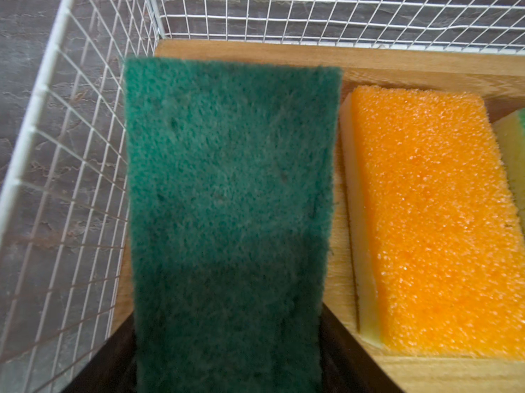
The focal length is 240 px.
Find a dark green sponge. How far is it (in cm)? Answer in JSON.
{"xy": [230, 189], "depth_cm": 7.5}
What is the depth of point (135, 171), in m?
0.072
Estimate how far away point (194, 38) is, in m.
0.163
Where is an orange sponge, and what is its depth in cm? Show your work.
Location: (437, 219)
Edges: (436, 91), (460, 357)
Size in the image = √((460 - 436)² + (357 - 91)²) = 267 px
Actual size ≈ 11.5 cm
Depth = focal length × actual size / size in the image = 240 × 11.5 / 267 = 10.3 cm
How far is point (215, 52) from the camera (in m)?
0.157
